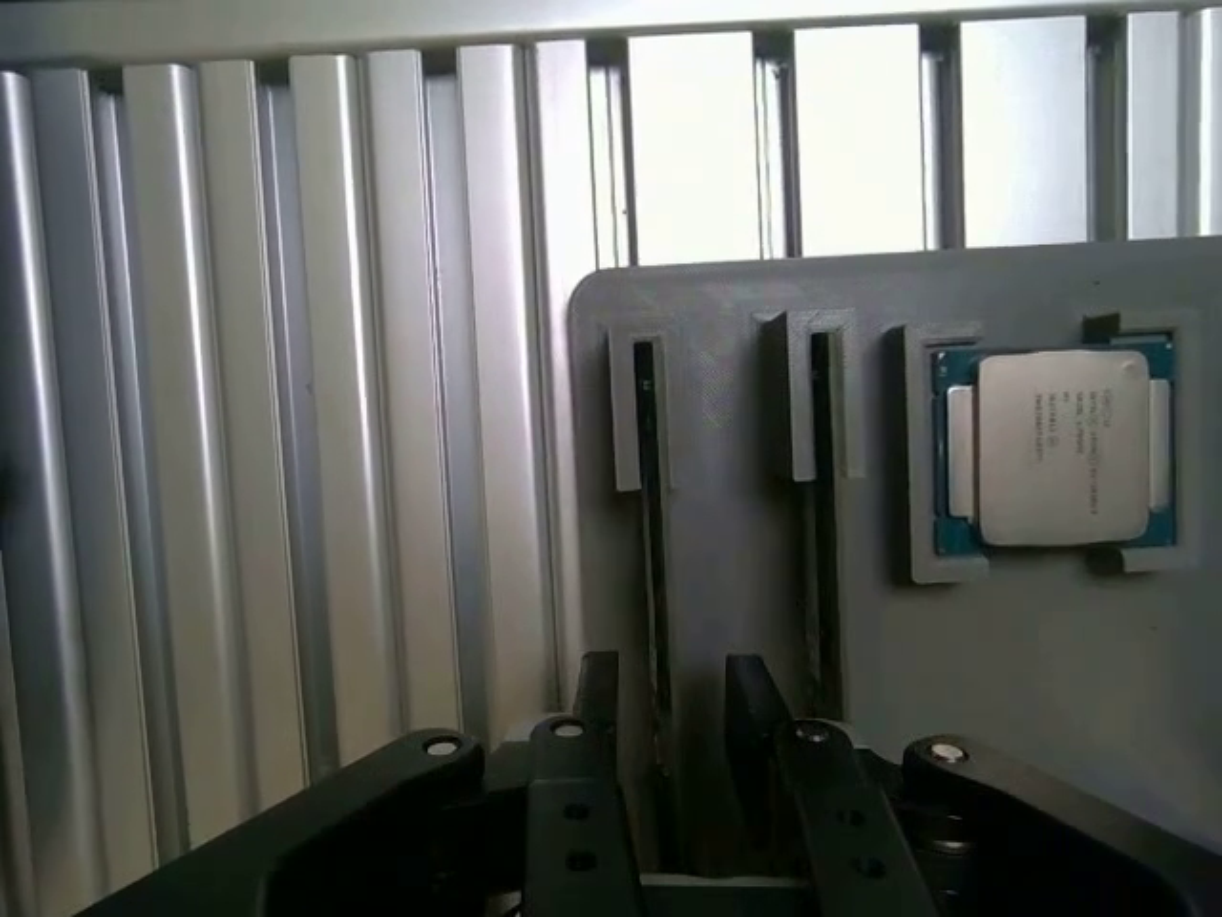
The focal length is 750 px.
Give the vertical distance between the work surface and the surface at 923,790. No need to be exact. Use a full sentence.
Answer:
The surface at 923,790 is 9 centimeters above the work surface.
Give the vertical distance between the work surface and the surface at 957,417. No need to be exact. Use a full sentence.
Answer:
The surface at 957,417 is 2 centimeters above the work surface.
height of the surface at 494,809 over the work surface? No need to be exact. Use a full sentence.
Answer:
The surface at 494,809 is 9 centimeters above the work surface.
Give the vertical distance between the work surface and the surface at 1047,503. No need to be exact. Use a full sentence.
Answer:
Measured up from the work surface, the surface at 1047,503 is at 2 centimeters.
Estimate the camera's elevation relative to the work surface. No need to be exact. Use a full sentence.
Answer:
The camera is 19 centimeters above the work surface.
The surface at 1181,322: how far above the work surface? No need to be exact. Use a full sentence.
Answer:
The surface at 1181,322 is 2 centimeters above the work surface.
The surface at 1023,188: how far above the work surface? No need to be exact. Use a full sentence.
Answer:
The surface at 1023,188 is 0 centimeters above the work surface.
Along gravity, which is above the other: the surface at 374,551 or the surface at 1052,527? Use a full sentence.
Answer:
Of the surface at 374,551 and the surface at 1052,527, the surface at 1052,527 is higher.
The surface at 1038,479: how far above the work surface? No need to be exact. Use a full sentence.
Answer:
The surface at 1038,479 is 2 centimeters above the work surface.
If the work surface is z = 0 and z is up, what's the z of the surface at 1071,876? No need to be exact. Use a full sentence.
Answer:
Relative to the work surface, the height of the surface at 1071,876 is 10 centimeters.
